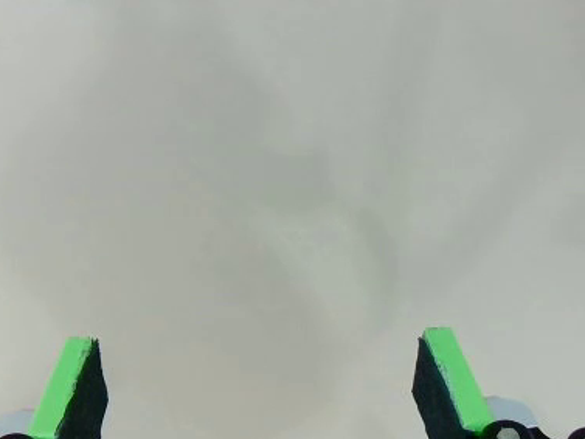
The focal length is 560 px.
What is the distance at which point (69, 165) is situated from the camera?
0.984 ft

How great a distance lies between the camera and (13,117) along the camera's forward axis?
0.981 ft

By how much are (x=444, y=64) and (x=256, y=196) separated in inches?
4.99

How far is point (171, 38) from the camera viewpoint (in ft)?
0.974

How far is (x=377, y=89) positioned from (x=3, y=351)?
268mm

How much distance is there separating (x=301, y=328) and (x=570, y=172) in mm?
177

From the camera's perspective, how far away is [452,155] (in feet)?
0.981

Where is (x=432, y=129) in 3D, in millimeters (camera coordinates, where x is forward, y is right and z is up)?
(298, 76, 48)

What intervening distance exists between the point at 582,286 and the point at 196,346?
0.741ft

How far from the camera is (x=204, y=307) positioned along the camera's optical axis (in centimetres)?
30.3

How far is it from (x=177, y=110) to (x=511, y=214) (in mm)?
194

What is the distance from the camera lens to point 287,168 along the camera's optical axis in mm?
300

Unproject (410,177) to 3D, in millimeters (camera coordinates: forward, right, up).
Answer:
(299, 64, 22)

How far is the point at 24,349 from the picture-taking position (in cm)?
30.5

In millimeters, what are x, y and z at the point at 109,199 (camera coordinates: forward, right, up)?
(301, -101, 11)

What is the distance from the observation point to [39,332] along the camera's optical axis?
304 millimetres

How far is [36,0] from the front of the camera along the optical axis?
0.972ft

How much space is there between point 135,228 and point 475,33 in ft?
0.721
